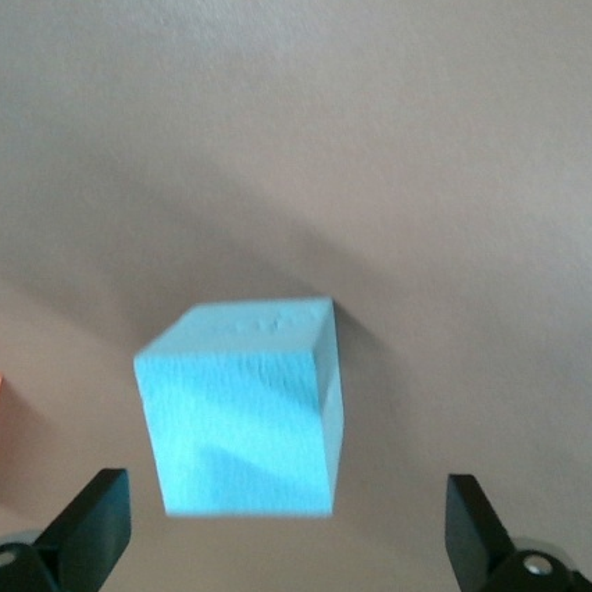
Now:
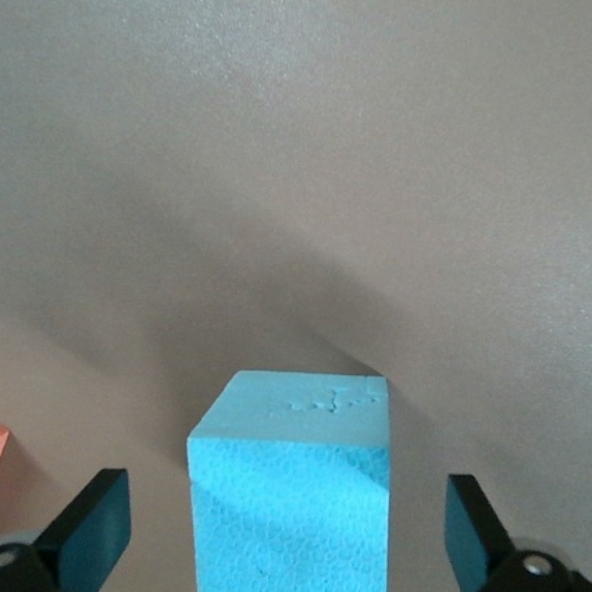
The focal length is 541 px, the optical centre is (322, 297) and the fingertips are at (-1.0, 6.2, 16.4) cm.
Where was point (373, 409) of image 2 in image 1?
[311, 325]
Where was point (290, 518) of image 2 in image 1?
[232, 422]
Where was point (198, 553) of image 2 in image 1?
[158, 462]
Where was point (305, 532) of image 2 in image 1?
[247, 434]
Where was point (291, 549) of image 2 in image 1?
[237, 450]
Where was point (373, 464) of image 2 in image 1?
[301, 369]
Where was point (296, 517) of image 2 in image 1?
[238, 421]
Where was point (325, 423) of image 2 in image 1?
[264, 339]
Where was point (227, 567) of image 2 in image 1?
[184, 471]
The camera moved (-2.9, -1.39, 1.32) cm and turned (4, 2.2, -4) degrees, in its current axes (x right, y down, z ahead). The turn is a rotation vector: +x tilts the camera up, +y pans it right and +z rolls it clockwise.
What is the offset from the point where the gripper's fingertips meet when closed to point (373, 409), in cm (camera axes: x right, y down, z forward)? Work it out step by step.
Match in image 1: (311, 325)
Lens distortion: small
Corrected for the turn = (311, 325) rotated by (-4, -2.2, 4) degrees = (287, 362)
Parallax in x = 287 - 373 = -86 px
Pixels from centre = 287 - 322 = -35 px
Depth = (focal length * move right - pixels from centre * move ahead) / parallax = (541 * (-2.9) - (-35) * 1.32) / (-86) = (-1568.9 - (-46.2)) / (-86) = -1522.7 / (-86) = 17.7 cm
Right of the camera = (x - centre x) * depth / focal length = (373 - 322) * 17.7 / 541 = 1.7 cm
Down from the camera = (y - centre y) * depth / focal length = (409 - 297) * 17.7 / 541 = 3.7 cm
Offset = (right, down, depth) - fingertips = (1.7, 3.7, 17.7) - (-1.0, 6.2, 16.4) = (2.7, -2.5, 1.3) cm
Between the fingers? no
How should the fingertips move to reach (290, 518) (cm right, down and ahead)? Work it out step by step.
Match in image 1: (232, 422)
Lens distortion: small
Corrected for the turn = (232, 422) rotated by (-4, -2.2, 4) degrees = (199, 456)
Parallax in x = 199 - 290 = -91 px
Pixels from centre = 199 - 322 = -123 px
Depth = (focal length * move right - pixels from centre * move ahead) / parallax = (541 * (-2.9) - (-123) * 1.32) / (-91) = (-1568.9 - (-162.36)) / (-91) = -1406.54 / (-91) = 15.5 cm
Right of the camera = (x - centre x) * depth / focal length = (290 - 322) * 15.5 / 541 = -0.9 cm
Down from the camera = (y - centre y) * depth / focal length = (518 - 297) * 15.5 / 541 = 6.3 cm
Offset = (right, down, depth) - fingertips = (-0.9, 6.3, 15.5) - (-1.0, 6.2, 16.4) = (0.1, 0.1, -0.9) cm
Between the fingers? yes
